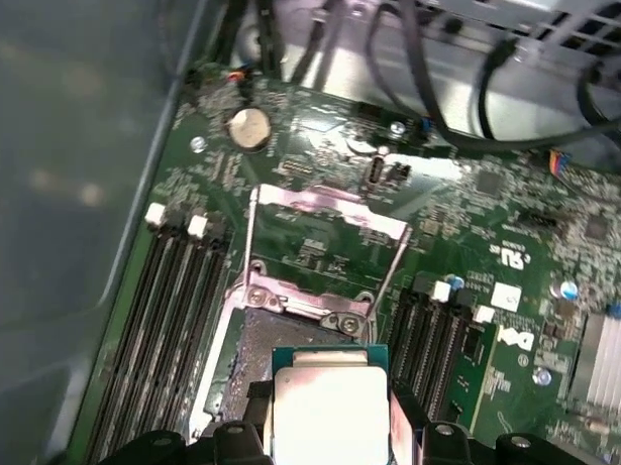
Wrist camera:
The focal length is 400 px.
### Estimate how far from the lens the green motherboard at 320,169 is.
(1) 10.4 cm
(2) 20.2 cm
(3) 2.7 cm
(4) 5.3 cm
2

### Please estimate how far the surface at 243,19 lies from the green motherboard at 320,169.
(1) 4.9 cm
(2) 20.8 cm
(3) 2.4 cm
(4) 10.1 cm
4

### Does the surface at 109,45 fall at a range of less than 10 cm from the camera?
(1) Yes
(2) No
2

